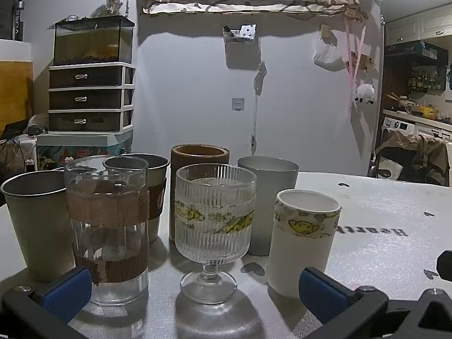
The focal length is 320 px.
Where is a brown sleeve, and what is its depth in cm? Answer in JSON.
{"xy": [109, 206], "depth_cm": 24.8}
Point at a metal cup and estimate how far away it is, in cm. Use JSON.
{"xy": [38, 222], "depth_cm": 26.9}
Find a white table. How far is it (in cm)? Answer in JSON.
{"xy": [407, 226], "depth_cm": 47.2}
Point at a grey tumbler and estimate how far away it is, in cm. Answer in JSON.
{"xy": [266, 201], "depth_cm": 35.6}
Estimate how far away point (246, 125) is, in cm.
134.5
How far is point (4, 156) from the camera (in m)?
1.04
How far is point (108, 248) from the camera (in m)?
0.26
